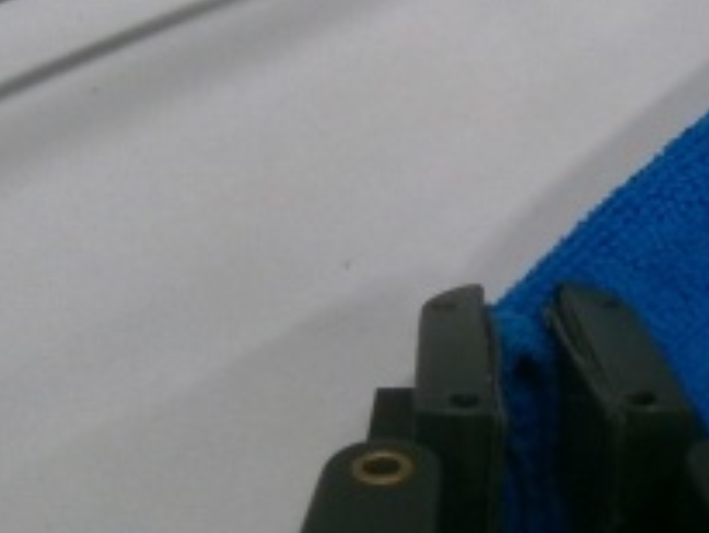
Are the camera and the point at <537, 5> separated by more than 70 mm? Yes or no? Answer: yes
Quick one: depth of the point at <292, 330> (millimetres)? Answer: 115 mm
How far away does the point at <178, 46> sit from the point where this was shot (millimetres)? Answer: 140 mm
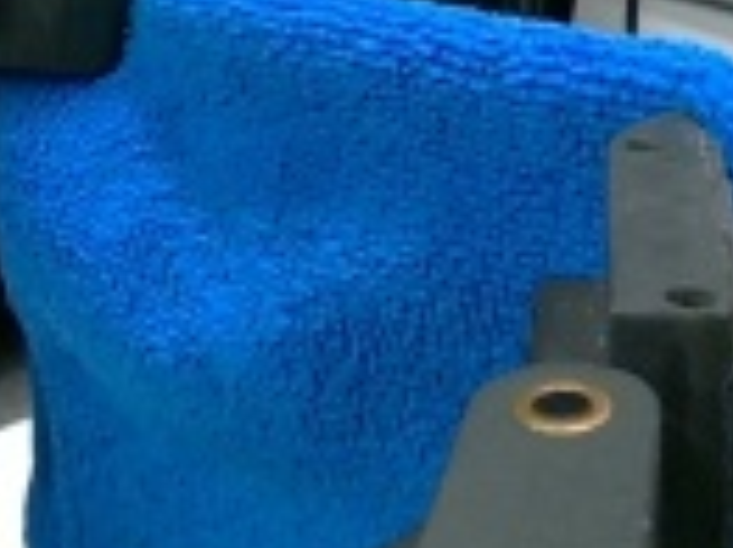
Are the camera and the point at <153, 338> separated by more than 390 mm? Yes or no? Answer: no
Quick one: depth of the point at <120, 125> (millimetres)? Answer: 191 mm
How far away does the point at <433, 371> sit from the point where this was shot (millimetres)? Answer: 159 mm
